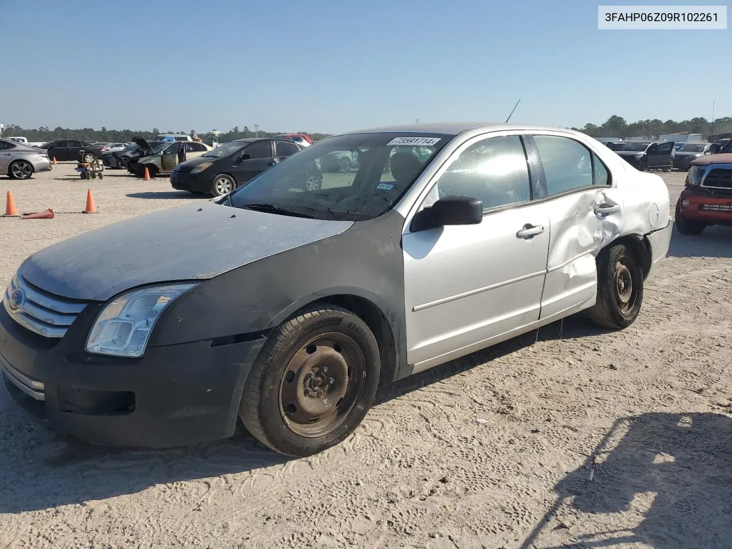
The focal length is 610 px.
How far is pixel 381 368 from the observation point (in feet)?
10.9

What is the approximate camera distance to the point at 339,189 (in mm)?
3816

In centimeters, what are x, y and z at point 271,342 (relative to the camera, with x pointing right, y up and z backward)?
(-43, -31, -277)

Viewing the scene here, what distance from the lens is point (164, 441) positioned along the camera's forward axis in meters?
2.70

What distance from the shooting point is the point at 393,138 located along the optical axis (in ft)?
13.3

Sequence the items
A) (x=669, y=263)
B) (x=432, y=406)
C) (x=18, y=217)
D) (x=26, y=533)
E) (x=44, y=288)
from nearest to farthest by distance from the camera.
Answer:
(x=26, y=533), (x=44, y=288), (x=432, y=406), (x=669, y=263), (x=18, y=217)

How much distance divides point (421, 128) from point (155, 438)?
2614mm

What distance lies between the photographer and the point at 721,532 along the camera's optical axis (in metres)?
2.46

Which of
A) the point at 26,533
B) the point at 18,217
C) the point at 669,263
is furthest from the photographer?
the point at 18,217

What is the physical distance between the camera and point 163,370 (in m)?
2.58

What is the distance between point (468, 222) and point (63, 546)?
240 cm

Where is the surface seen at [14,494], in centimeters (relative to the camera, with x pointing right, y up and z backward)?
(-156, -98, -269)

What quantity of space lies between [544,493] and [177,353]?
175cm

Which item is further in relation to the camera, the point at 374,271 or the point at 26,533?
the point at 374,271

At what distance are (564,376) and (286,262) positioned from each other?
223 centimetres

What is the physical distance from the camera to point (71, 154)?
117 feet

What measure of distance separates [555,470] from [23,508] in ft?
7.89

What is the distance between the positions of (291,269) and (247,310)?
0.31 metres

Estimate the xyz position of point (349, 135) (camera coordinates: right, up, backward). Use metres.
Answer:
(-0.12, 1.03, -4.47)

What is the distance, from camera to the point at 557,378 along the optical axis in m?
4.05

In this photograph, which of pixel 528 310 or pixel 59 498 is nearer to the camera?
pixel 59 498

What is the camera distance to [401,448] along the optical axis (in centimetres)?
314

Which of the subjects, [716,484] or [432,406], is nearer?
[716,484]
